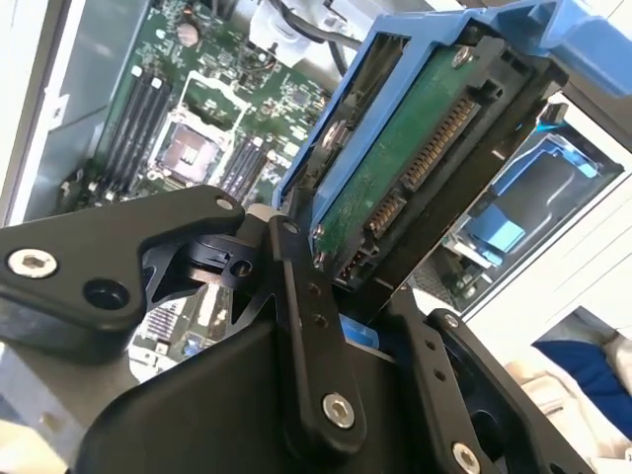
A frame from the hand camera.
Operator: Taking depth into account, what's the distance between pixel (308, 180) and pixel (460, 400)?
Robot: roughly 9.8 centimeters
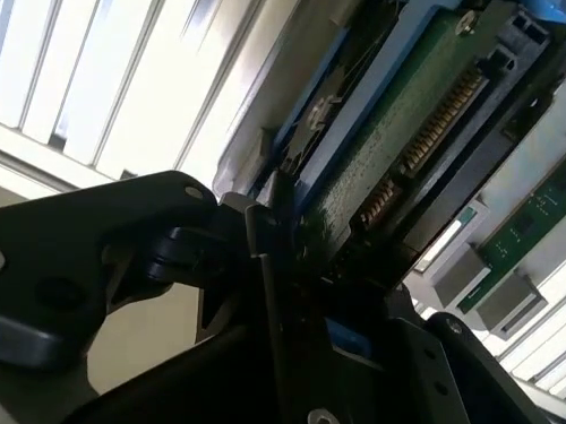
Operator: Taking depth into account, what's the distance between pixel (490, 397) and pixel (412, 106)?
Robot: roughly 6.6 centimeters
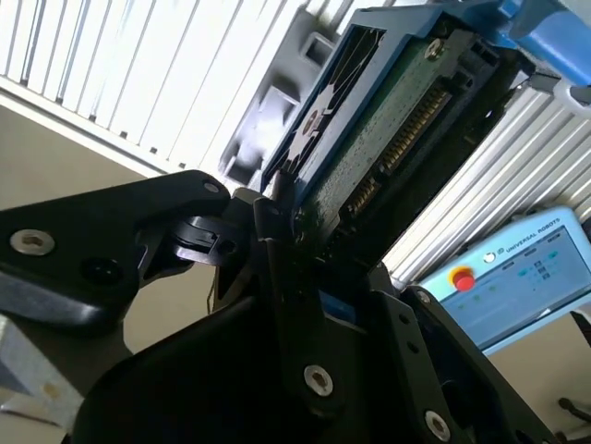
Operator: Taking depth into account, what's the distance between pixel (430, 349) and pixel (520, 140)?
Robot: roughly 47.7 centimeters
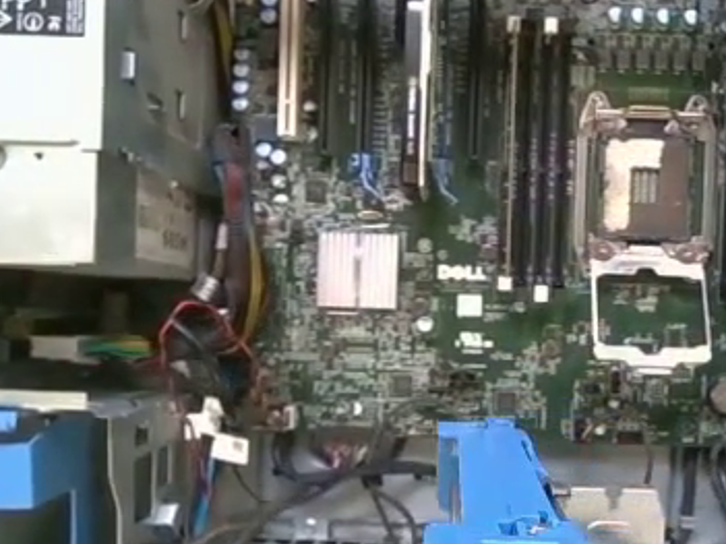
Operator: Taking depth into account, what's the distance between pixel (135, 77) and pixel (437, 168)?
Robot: roughly 16.1 centimeters
